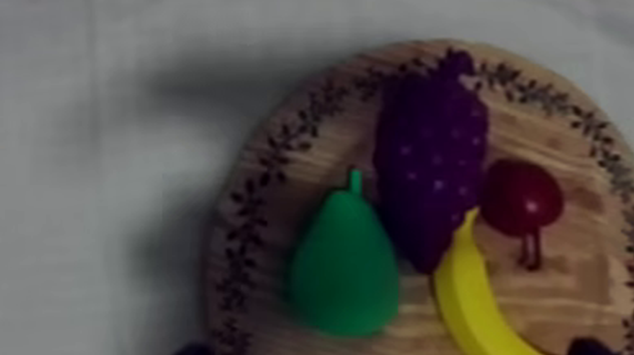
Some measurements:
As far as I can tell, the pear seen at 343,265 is 33.3 cm from the camera.
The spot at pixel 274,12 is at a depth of 38.8 cm.
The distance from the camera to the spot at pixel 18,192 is 35.9 cm.
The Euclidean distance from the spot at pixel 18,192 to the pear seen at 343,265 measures 20.2 cm.
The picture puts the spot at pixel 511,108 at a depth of 39.4 cm.
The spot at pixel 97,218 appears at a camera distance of 36.4 cm.
